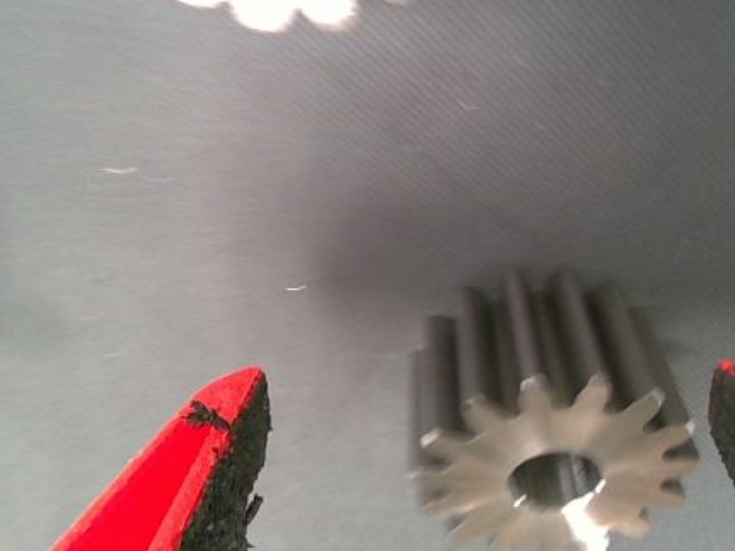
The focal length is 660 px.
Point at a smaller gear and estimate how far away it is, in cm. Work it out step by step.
Position in the image: (529, 463)
Opposite edges: (416, 417), (688, 417)
Size in pixels = 688 - 416 = 272 px
True size: about 4.4 cm
Distance from the camera = focal length * true size / size in pixels = 660 * 4.4 / 272 = 10.7 cm
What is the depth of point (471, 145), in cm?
10.6
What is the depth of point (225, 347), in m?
0.130
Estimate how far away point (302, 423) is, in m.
0.144
